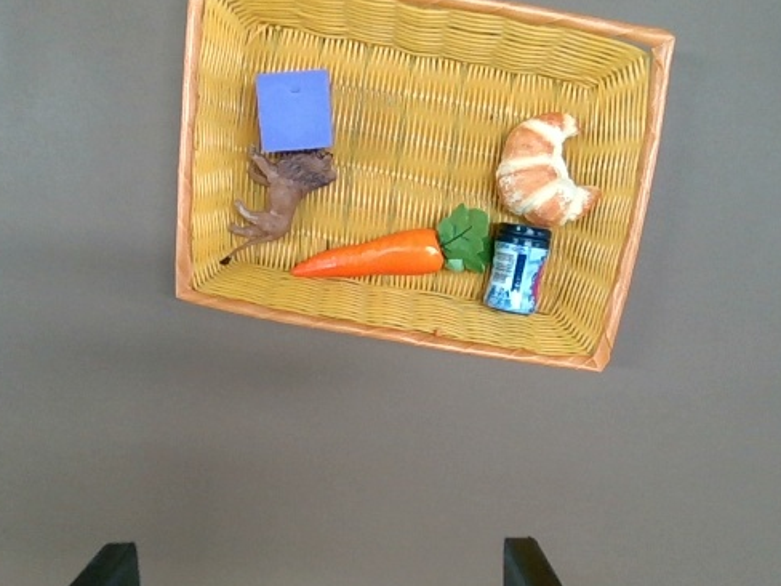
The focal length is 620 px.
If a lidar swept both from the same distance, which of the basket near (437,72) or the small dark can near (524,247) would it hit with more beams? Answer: the basket
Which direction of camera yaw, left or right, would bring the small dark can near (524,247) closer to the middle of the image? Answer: right
